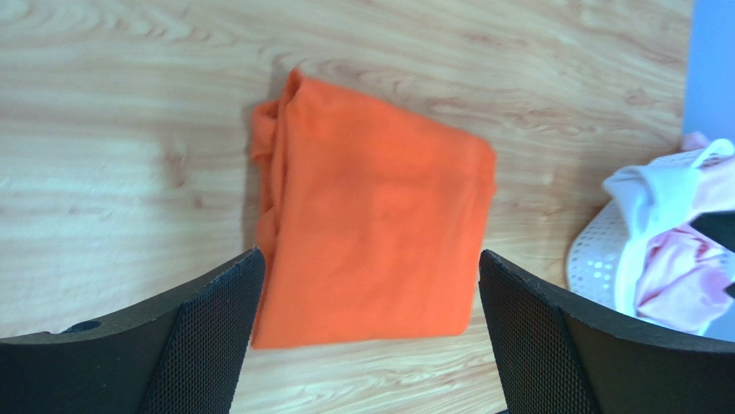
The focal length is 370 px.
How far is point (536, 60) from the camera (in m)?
0.452
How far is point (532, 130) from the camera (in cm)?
45.6
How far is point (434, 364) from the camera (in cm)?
40.7
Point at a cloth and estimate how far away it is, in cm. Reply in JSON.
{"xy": [379, 187], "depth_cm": 32.0}
